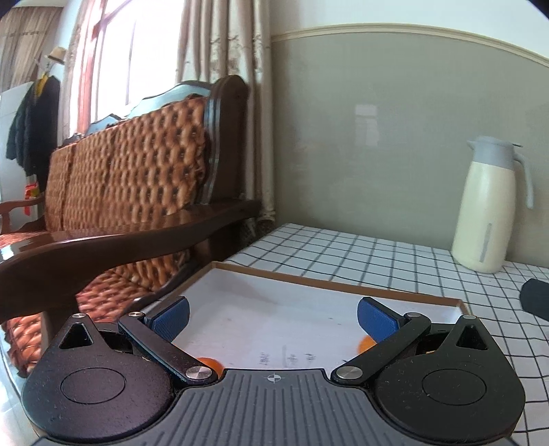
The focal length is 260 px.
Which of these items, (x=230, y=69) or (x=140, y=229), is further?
(x=230, y=69)

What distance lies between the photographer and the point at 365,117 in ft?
1.80

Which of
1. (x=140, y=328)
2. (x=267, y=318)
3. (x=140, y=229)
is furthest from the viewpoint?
(x=140, y=229)

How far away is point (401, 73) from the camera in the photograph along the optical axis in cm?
46.9

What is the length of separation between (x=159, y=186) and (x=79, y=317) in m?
0.60

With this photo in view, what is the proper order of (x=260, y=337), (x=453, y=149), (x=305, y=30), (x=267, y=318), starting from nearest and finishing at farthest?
1. (x=260, y=337)
2. (x=267, y=318)
3. (x=453, y=149)
4. (x=305, y=30)

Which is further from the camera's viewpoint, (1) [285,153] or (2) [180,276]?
(1) [285,153]

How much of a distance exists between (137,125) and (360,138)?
26.12 inches

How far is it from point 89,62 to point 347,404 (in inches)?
83.75

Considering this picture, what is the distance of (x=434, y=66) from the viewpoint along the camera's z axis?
0.42 metres

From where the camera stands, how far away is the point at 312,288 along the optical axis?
300mm

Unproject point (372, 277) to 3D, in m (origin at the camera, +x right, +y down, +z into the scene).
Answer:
(0.162, 0.067, 0.401)

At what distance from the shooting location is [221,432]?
0.04 metres

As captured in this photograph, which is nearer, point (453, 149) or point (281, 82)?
point (453, 149)

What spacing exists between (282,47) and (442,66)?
43.3 cm

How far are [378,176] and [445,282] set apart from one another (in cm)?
30.7

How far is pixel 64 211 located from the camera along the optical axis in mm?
966

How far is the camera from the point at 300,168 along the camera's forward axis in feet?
2.18

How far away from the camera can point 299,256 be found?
0.48 meters

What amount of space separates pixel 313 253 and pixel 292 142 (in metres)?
0.32

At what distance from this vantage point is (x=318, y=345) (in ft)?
0.83

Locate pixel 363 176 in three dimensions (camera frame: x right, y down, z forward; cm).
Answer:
(21.9, -15.0, 59.2)

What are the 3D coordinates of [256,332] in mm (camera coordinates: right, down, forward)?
(-21, 108, 275)
